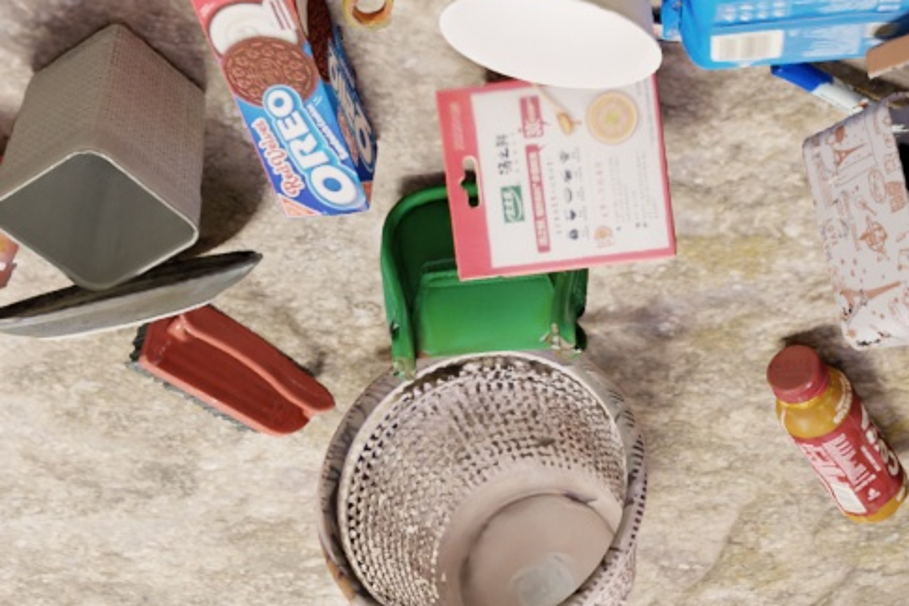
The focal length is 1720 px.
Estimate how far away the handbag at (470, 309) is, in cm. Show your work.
Edges: (381, 277), (588, 277)
Real size: about 12.8 cm
Apparent size = 588 - 381 = 207 px
Distance from the camera = focal length * real size / apparent size = 1720 * 12.8 / 207 = 106.4 cm
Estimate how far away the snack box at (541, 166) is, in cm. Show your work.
Edges: (446, 187), (667, 162)
Real size: about 12.9 cm
Apparent size = sqrt((667 - 446)^2 + (187 - 162)^2) = 222 px
Distance from the camera = focal length * real size / apparent size = 1720 * 12.9 / 222 = 99.9 cm
